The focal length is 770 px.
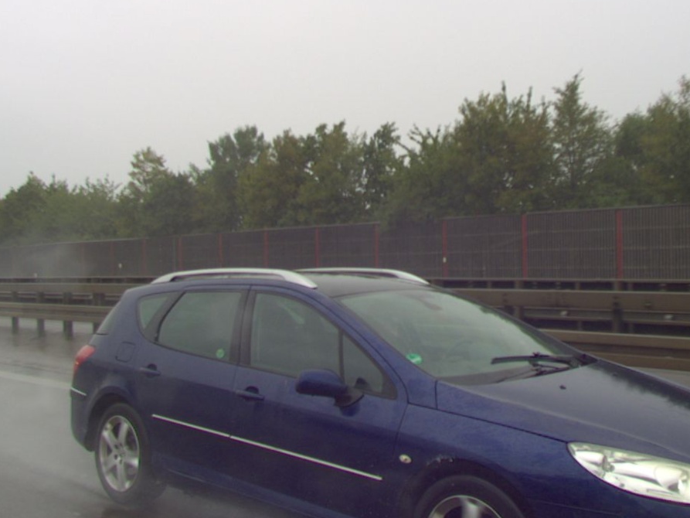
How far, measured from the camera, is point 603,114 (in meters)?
31.3

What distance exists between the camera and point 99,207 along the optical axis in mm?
63089

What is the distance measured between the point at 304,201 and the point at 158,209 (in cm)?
1365

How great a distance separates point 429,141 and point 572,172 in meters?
6.66

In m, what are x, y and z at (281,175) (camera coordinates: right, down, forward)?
(-3.71, -4.72, 45.29)

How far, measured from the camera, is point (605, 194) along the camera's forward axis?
1157 inches

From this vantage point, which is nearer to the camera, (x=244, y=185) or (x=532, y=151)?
(x=532, y=151)

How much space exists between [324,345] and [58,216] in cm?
6111

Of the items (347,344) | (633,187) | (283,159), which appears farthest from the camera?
(283,159)

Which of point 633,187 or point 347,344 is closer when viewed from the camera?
point 347,344

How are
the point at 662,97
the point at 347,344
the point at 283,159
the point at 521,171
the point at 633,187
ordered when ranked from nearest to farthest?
the point at 347,344 < the point at 662,97 < the point at 521,171 < the point at 633,187 < the point at 283,159

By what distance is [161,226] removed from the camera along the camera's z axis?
4901 cm

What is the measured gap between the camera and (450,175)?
112 feet

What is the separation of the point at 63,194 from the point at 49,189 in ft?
5.47

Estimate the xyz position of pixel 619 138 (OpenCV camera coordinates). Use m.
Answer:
(12.04, -5.16, 33.47)

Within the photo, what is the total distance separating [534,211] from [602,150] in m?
3.64

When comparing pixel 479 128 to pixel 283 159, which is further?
pixel 283 159

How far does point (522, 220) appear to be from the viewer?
3110 centimetres

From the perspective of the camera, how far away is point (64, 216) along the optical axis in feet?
214

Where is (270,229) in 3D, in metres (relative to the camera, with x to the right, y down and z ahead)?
(-4.17, -1.61, 43.53)

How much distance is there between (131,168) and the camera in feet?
186

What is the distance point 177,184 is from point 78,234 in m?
17.4

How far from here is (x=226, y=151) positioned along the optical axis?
46.4 m
